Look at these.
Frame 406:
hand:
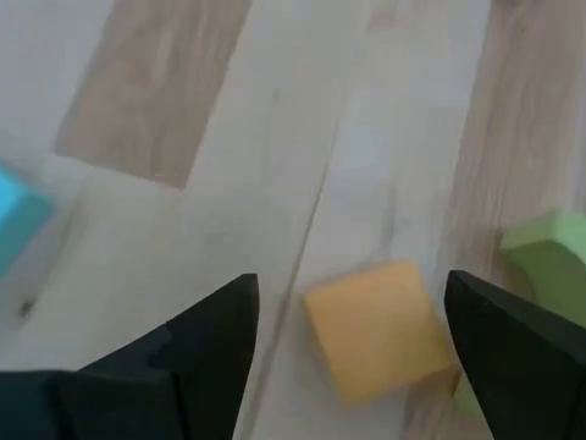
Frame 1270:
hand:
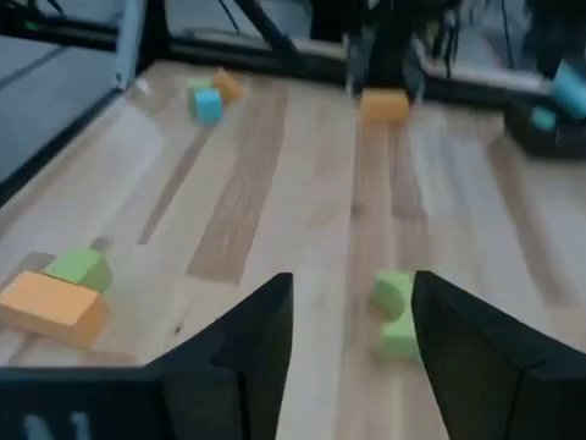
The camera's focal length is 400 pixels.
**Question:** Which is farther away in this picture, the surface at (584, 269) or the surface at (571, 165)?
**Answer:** the surface at (571, 165)

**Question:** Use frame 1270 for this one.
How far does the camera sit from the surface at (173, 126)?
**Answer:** roughly 50 centimeters

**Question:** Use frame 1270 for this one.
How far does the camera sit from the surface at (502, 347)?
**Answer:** roughly 6 centimeters

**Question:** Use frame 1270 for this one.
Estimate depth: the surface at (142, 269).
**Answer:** roughly 34 centimeters

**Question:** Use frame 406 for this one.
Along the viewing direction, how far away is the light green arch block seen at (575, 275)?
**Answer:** roughly 11 centimeters

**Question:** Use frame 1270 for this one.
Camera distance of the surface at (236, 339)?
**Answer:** roughly 7 centimeters

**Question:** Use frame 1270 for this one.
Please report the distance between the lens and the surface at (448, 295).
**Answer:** roughly 9 centimeters

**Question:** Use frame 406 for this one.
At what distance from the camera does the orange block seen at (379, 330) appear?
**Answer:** roughly 12 centimeters

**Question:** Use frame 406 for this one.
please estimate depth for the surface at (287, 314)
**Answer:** roughly 13 centimeters

